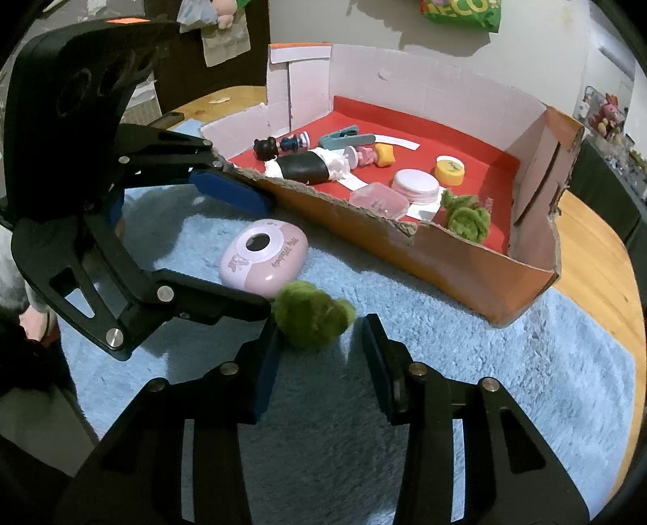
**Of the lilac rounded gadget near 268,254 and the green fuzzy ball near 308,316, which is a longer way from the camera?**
The lilac rounded gadget

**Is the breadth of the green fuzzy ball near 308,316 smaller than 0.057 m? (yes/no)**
Yes

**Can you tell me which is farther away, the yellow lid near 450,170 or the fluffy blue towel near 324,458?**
The yellow lid

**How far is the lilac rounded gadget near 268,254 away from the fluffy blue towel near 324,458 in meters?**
0.104 m

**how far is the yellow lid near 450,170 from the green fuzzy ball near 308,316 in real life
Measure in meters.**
0.190 m

